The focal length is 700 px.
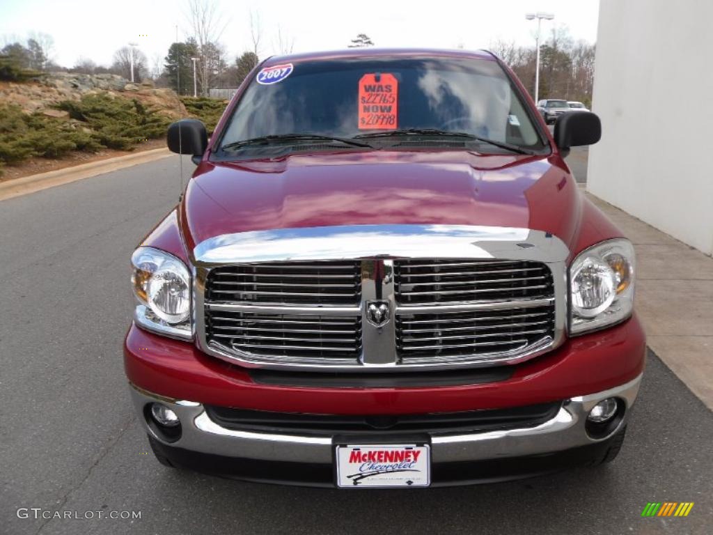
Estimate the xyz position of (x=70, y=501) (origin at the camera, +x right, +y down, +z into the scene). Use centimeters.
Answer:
(-120, 99, 295)

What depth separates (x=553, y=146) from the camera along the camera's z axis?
11.7 feet

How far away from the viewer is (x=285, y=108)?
380 centimetres

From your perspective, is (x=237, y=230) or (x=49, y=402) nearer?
(x=237, y=230)

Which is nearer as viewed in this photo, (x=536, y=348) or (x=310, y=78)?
(x=536, y=348)

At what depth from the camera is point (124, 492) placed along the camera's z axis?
118 inches

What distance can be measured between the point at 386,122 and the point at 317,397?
5.81ft

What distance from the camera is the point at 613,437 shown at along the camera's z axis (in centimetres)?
256

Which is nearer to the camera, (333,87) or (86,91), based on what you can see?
(333,87)

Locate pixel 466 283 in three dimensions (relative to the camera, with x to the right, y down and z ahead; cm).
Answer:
(37, 5, 236)

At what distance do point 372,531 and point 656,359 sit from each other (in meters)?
2.49

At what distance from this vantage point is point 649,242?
7.67m

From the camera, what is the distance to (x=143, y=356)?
2.55 meters

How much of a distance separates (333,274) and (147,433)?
38.4 inches

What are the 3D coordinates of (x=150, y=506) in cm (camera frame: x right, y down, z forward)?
(-86, 99, 291)

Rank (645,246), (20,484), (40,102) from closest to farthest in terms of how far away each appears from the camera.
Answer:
(20,484), (645,246), (40,102)

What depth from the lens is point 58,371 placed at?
14.1ft

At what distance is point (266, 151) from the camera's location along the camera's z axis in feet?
11.4

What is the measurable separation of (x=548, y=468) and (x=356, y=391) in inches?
29.4

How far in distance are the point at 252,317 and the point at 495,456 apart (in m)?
0.96

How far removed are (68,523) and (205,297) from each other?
1.18m

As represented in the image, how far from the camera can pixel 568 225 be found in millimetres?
2564

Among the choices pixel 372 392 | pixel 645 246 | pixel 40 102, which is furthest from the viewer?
pixel 40 102
